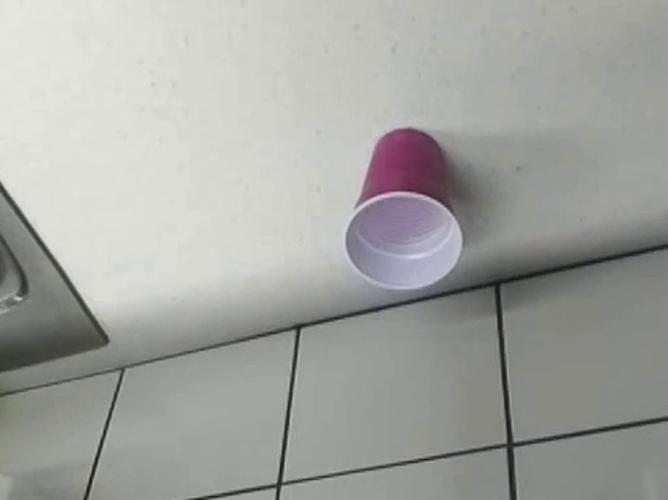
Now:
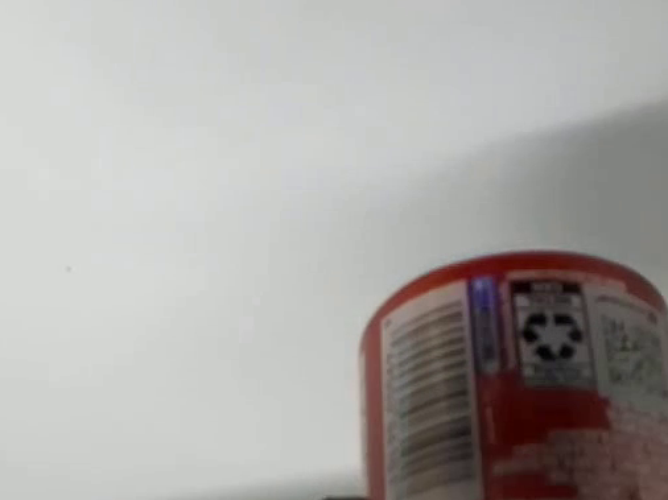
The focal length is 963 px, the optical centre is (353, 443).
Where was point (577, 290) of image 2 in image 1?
out of view
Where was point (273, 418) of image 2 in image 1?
out of view
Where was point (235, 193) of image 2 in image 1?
out of view
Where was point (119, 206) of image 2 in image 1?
out of view
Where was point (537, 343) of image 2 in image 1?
out of view
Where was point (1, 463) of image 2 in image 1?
out of view
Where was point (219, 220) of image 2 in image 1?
out of view
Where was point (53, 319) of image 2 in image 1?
out of view
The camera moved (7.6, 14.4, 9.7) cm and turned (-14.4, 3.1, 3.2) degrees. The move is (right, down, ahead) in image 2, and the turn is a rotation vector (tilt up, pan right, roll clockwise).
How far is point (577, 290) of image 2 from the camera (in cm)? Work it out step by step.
Match in image 1: out of view, so can't triangulate
Estimated depth ~ 15.1 cm
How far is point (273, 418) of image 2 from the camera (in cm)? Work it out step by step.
Match in image 1: out of view, so can't triangulate
Estimated depth ~ 32.9 cm
